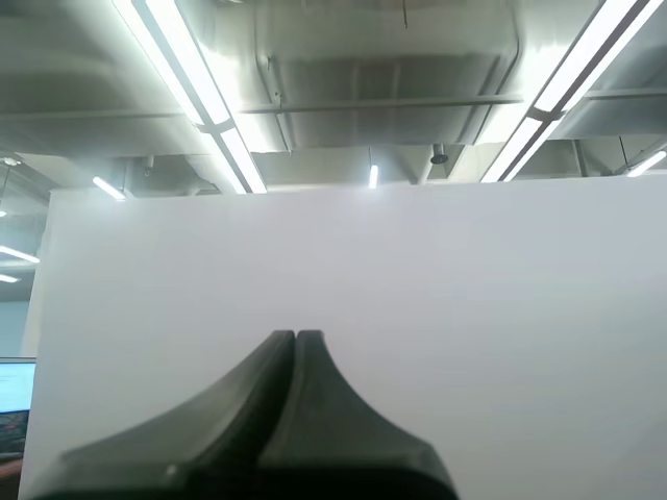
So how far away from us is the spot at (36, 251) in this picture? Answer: about 433.1 cm
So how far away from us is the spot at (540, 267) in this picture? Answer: about 63.3 cm
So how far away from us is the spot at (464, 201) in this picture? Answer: about 66.4 cm
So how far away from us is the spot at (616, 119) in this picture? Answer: about 269.0 cm
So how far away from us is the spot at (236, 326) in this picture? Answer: about 62.4 cm
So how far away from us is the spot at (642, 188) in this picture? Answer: about 66.2 cm
